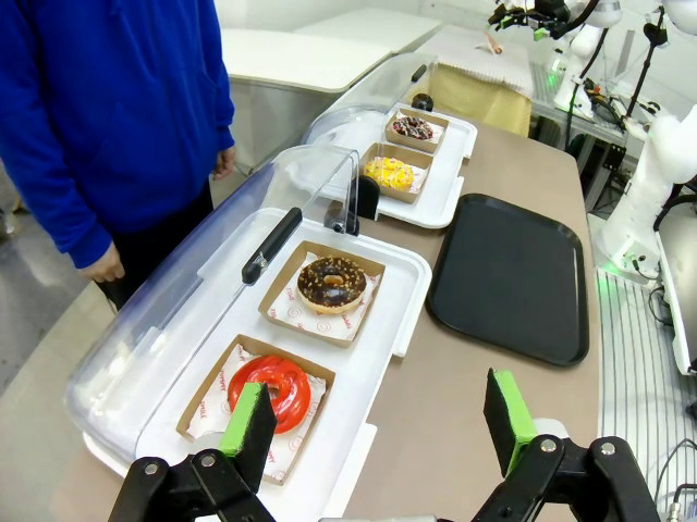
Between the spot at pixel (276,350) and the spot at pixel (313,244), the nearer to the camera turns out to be the spot at pixel (276,350).
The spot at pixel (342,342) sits 478 mm from the camera.
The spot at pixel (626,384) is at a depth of 627 mm.
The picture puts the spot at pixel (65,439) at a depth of 1098 mm.
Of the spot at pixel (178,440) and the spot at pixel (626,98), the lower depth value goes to the spot at pixel (178,440).
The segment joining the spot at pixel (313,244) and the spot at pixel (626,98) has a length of 2445 mm.
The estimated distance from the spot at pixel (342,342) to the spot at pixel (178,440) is 231 mm.
